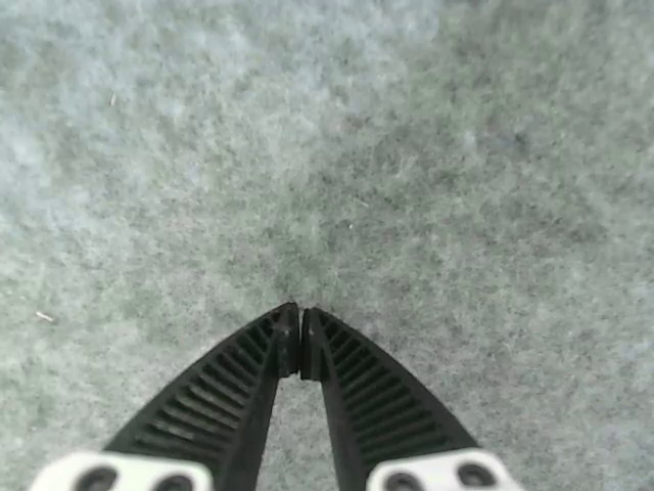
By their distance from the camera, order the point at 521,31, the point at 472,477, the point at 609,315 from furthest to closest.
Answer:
the point at 609,315 → the point at 521,31 → the point at 472,477

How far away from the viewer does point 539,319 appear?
0.428 ft

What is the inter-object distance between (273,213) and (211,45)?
42 mm

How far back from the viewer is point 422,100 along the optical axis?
0.114 m

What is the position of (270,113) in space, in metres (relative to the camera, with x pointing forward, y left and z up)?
(0.113, 0.016, 0.033)

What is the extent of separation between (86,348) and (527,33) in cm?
14.1

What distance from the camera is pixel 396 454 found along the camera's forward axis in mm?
80

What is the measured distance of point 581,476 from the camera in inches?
5.74

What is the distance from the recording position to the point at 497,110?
0.115 metres

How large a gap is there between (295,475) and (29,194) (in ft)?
0.354

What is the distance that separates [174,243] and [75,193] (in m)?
0.027

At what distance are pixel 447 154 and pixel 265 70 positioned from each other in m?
0.050

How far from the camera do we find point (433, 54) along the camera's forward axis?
0.111 meters

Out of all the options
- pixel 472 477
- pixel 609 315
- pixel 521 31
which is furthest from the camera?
pixel 609 315

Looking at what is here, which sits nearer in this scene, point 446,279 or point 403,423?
point 403,423

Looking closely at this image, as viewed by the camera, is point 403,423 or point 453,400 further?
point 453,400

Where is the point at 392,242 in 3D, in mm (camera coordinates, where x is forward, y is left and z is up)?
(123, -15, 1)

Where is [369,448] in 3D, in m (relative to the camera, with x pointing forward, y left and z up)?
(0.081, -0.006, -0.036)

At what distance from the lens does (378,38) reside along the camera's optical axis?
0.359 feet

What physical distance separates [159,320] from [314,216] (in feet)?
0.170

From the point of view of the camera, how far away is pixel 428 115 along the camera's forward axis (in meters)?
0.115

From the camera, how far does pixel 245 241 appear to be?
12.2 centimetres
